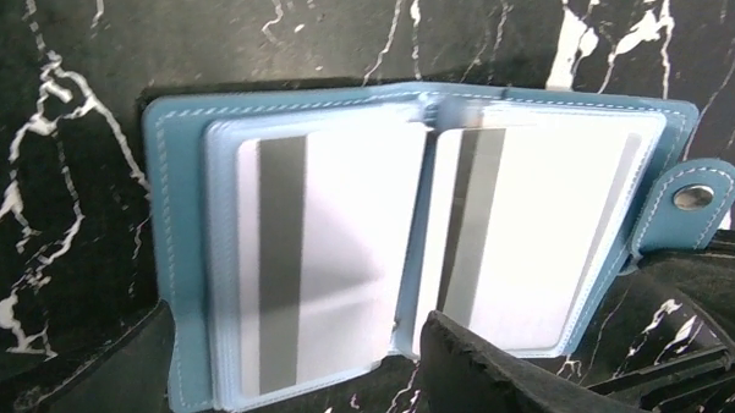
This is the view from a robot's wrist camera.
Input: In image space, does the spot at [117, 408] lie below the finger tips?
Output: Yes.
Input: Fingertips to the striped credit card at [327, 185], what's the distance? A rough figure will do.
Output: 4 cm.
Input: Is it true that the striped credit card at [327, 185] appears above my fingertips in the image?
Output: Yes.
